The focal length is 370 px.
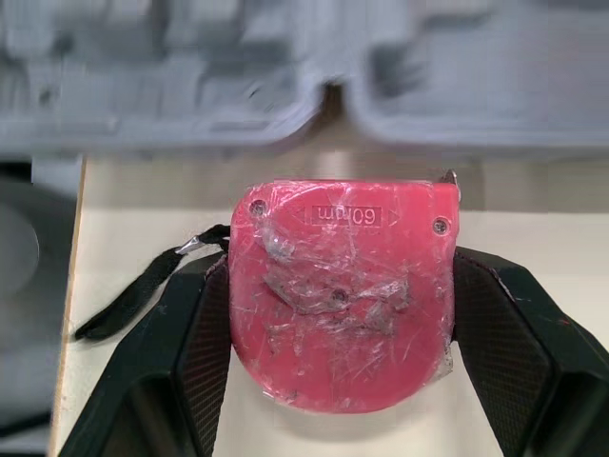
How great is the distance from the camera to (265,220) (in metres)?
0.089

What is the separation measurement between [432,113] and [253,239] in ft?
0.224

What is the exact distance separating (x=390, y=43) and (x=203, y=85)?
6.0 centimetres

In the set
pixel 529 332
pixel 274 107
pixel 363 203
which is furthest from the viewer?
pixel 274 107

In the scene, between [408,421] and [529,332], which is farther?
[408,421]

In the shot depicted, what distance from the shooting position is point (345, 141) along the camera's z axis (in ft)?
0.391

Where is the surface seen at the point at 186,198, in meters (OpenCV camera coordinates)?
(-0.038, -0.010, 0.119)

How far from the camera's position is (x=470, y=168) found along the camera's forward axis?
0.389 feet

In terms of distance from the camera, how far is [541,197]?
4.66 inches

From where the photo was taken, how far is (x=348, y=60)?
0.111 meters

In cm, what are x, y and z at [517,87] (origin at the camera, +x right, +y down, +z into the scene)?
(6.7, -4.5, 11.8)

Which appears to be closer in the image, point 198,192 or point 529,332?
point 529,332

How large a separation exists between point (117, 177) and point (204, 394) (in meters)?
0.081

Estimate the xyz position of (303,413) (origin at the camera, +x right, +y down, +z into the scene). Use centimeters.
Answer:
(-0.1, 5.3, 10.7)

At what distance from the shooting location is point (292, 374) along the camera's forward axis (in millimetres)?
85

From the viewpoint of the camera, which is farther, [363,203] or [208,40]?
[208,40]

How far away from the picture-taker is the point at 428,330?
0.281 ft

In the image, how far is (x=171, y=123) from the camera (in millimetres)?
108

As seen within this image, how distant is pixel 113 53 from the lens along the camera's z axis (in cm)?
11.8

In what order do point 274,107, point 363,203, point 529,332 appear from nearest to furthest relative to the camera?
point 529,332
point 363,203
point 274,107

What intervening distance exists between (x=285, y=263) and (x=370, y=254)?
0.065 ft

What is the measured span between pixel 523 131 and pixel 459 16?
0.044 m

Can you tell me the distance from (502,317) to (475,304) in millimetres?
12
